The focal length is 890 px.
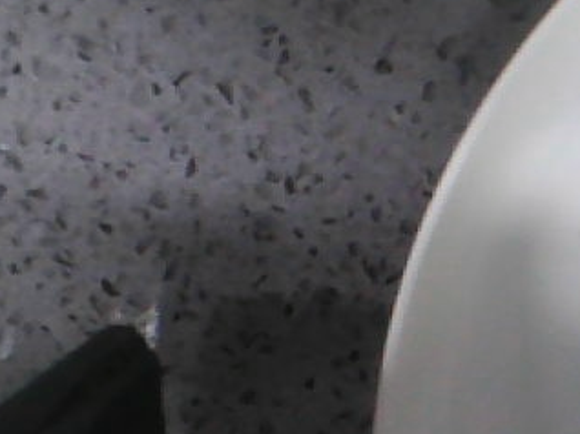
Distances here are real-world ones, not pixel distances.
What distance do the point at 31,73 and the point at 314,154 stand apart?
1.73 inches

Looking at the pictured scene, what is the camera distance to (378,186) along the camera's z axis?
0.431ft

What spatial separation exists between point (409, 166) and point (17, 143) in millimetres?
59

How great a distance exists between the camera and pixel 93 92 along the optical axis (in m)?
0.14

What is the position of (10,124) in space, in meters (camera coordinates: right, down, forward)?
(-0.041, -0.014, 0.140)

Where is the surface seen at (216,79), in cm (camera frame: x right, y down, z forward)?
(-1.1, -2.0, 13.5)

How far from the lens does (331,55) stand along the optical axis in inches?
5.18

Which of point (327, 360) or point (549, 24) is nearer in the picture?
point (549, 24)

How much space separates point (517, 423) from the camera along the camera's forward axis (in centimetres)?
12.9

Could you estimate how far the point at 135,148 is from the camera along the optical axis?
0.14 m

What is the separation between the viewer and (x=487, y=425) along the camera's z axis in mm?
130

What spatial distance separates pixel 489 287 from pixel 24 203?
7.0 centimetres

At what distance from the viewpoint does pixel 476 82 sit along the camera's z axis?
0.13 m

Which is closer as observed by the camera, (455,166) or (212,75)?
(455,166)

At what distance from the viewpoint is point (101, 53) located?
13.7 cm

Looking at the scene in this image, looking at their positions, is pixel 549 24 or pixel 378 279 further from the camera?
pixel 378 279

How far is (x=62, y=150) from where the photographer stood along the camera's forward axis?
139 mm

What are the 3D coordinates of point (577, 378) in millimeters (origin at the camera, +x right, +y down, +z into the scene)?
(42, 24, 127)

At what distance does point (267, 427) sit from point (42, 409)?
4.8 cm

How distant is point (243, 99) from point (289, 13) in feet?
0.05
